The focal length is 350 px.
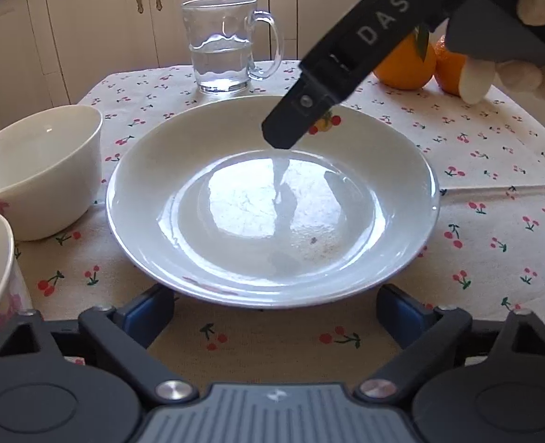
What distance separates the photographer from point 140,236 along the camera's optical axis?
0.153m

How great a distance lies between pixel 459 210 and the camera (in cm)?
20.4

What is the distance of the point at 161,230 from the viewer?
17.3 cm

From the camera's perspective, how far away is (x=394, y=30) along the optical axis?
93 mm

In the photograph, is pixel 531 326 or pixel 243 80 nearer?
pixel 531 326

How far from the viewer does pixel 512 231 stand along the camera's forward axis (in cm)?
18.8

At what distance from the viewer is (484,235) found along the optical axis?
0.187m

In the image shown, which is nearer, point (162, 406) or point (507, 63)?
point (162, 406)

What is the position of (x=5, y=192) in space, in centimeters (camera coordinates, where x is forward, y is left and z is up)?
(13.8, 13.5, 1.3)

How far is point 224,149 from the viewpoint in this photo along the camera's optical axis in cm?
22.6

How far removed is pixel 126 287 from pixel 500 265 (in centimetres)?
20.6

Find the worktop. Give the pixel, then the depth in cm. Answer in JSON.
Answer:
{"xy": [490, 219], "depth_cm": 19.8}

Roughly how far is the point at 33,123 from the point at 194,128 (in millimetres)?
130

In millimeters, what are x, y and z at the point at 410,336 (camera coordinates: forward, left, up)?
(105, -46, -39)

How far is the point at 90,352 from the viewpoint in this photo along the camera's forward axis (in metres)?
0.083

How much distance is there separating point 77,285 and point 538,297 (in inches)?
9.96

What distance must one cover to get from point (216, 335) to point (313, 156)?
0.133 meters

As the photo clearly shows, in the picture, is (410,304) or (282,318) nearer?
(410,304)

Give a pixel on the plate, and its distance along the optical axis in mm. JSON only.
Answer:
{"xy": [273, 205], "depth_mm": 194}
